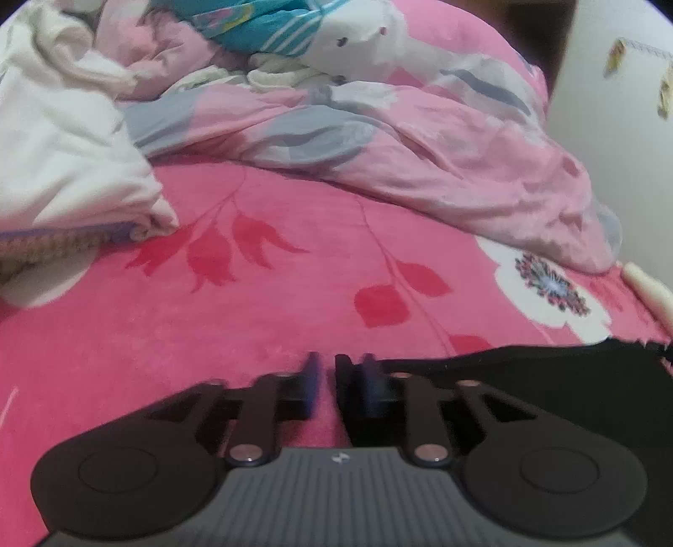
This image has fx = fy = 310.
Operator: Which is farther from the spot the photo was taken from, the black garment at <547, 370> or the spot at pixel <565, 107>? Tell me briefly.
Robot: That's the spot at pixel <565, 107>.
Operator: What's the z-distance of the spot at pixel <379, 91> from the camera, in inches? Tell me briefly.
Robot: The depth is 18.3 inches.
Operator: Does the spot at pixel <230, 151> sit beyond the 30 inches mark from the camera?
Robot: no
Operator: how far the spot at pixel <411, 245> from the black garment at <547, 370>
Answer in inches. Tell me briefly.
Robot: 7.0 inches
